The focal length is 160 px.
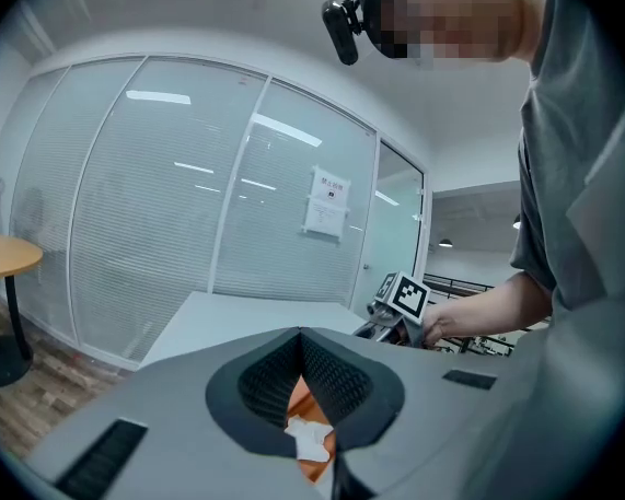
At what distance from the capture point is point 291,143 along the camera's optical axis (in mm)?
1025

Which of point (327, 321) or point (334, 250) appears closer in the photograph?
point (327, 321)

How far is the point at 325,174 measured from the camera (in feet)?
3.798

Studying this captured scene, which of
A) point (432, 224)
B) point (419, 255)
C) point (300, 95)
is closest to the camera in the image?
point (300, 95)

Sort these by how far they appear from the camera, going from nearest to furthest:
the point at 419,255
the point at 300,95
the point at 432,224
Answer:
1. the point at 300,95
2. the point at 419,255
3. the point at 432,224

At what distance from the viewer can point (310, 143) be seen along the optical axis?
1085 millimetres

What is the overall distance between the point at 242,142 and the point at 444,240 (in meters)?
5.696

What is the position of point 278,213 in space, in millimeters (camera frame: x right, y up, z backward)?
(-220, 235, -1041)

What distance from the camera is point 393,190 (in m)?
1.567

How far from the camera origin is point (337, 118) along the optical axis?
1.165m

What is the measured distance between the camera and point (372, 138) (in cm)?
134.3

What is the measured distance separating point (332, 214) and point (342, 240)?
212 millimetres

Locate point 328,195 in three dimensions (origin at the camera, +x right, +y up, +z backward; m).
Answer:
(0.124, 0.406, -1.185)

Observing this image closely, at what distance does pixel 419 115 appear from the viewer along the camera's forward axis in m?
1.674

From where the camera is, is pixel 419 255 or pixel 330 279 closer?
pixel 330 279

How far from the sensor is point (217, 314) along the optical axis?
659 millimetres

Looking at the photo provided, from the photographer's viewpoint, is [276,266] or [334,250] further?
[334,250]

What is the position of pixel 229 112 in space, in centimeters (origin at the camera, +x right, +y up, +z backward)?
(-54.5, 92.1, -81.7)

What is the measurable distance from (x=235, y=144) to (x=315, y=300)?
121.8 centimetres

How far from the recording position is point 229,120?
82.7cm

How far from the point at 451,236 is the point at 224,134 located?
18.991ft

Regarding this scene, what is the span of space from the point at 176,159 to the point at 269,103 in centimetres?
75.4

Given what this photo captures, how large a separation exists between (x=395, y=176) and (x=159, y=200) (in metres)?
2.035
